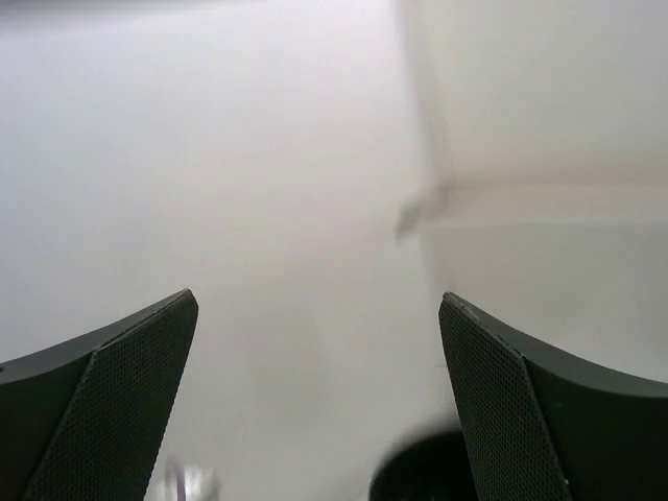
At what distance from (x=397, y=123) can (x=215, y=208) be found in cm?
35.2

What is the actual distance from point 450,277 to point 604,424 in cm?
81.9

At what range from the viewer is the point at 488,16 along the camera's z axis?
2.048ft

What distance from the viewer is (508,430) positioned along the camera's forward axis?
0.308 feet

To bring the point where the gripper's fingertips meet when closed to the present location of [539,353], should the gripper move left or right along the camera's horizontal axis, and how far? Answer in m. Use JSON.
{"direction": "right", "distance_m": 0.053}

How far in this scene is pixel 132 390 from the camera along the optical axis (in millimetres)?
105

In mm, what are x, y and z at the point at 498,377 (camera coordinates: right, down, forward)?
(40, 29, 99)

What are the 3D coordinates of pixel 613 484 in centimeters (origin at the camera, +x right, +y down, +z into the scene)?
(4.3, 3.5, 6.3)

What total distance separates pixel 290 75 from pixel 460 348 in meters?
0.60

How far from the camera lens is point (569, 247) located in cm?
62.7

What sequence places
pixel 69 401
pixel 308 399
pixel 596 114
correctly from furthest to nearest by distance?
pixel 308 399
pixel 596 114
pixel 69 401

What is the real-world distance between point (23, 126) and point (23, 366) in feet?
1.85

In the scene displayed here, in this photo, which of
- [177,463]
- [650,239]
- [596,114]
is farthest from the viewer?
[177,463]

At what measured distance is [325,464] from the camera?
801mm

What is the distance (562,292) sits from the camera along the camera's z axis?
68.0cm

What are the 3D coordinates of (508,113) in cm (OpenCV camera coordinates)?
(28.6, -23.6, 66.6)

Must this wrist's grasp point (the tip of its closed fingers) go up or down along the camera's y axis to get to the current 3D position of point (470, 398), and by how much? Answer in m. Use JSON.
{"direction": "down", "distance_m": 0.025}

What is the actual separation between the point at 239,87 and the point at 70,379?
0.59 metres

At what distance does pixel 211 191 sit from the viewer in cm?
60.8

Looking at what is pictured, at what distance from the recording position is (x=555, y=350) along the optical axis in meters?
0.10

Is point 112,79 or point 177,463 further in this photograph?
point 177,463

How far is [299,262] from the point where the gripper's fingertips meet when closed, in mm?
548

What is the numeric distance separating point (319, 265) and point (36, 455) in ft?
2.12

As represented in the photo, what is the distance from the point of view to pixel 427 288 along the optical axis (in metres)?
0.83

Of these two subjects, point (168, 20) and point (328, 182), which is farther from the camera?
point (328, 182)

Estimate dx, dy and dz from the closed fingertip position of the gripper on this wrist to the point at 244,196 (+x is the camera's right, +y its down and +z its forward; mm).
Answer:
(-132, -109, 482)

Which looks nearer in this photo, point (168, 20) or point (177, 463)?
point (168, 20)
